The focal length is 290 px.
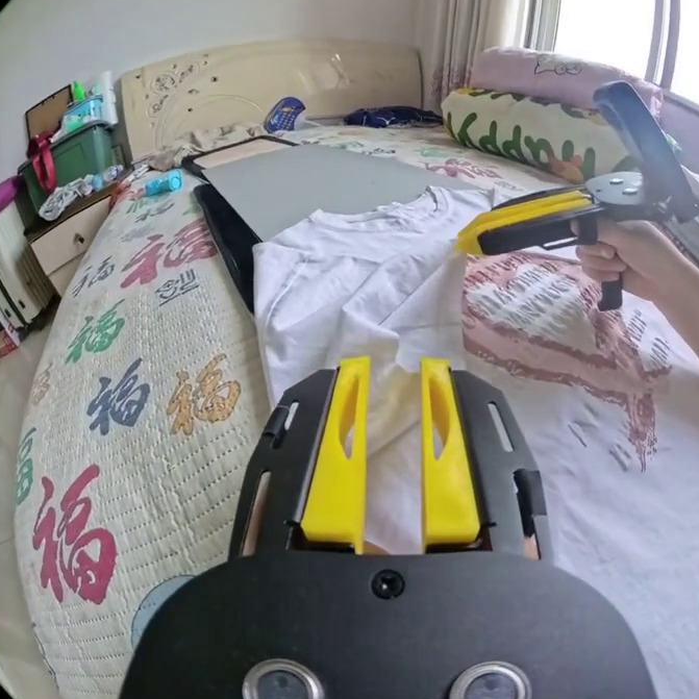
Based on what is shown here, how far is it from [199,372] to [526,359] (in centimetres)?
37.7

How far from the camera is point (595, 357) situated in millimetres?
274

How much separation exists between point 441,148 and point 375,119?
1047mm

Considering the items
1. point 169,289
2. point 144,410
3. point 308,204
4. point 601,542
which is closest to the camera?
point 601,542

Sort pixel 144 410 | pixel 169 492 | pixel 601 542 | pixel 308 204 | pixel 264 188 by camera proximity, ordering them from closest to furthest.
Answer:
pixel 601 542 → pixel 169 492 → pixel 144 410 → pixel 308 204 → pixel 264 188

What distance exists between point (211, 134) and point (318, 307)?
219.8 centimetres

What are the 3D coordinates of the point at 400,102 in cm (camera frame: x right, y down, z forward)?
(42.0, -253.0, 233.7)

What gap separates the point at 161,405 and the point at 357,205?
555mm

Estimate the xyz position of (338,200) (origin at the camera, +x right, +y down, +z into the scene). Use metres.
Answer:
(-0.036, -0.357, 0.657)

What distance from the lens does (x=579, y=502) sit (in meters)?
0.178

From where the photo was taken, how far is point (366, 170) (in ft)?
2.813

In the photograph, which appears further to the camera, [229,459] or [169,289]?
[169,289]

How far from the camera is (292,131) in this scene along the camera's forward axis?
1834 millimetres

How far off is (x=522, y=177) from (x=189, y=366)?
1.275 m

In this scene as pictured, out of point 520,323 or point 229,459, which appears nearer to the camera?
point 229,459

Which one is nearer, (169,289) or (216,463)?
(216,463)

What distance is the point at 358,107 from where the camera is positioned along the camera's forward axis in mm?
2246

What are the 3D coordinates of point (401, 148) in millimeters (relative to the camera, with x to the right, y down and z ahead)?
(222, -984, 1220)

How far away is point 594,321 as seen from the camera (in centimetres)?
31.5

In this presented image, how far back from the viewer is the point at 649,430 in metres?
0.203

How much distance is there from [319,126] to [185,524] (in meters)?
2.639

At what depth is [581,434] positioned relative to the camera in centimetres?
21.6

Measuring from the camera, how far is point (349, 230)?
0.522 m
